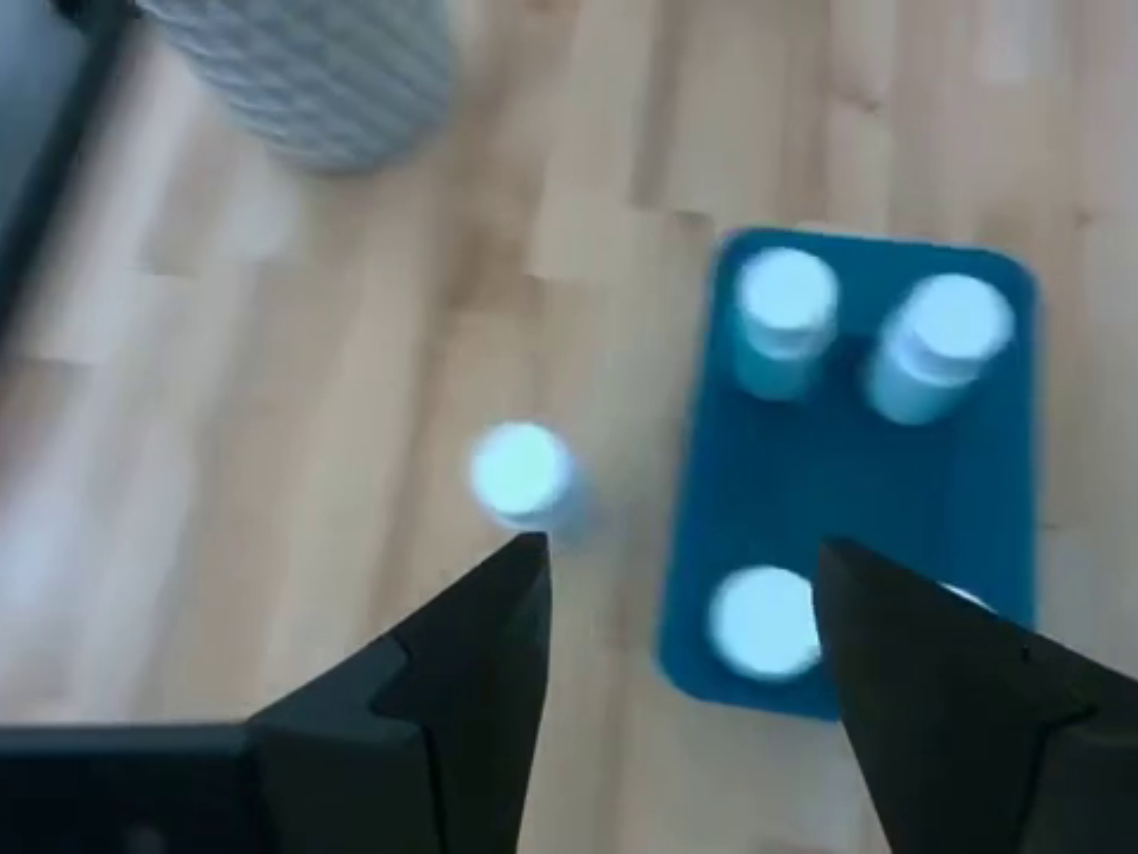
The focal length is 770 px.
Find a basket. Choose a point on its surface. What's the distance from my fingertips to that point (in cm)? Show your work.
Where the fingertips would meet: pixel (686, 569), depth ~ 11.0 cm
Basket: pixel (859, 451), depth ~ 34.3 cm
Ahead = object depth - fingertip depth = 34.3 - 11.0 = 23.3 cm
Right of the fingertips ~ 9.9 cm
Down from the fingertips ~ -1.2 cm
Straight-line distance = sqrt(ahead**2 + right**2 + down**2) = sqrt(23.3**2 + 9.9**2 + (-1.2)**2) = 25.3 cm
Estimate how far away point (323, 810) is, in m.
0.041
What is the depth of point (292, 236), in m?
0.416
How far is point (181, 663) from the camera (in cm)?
34.3
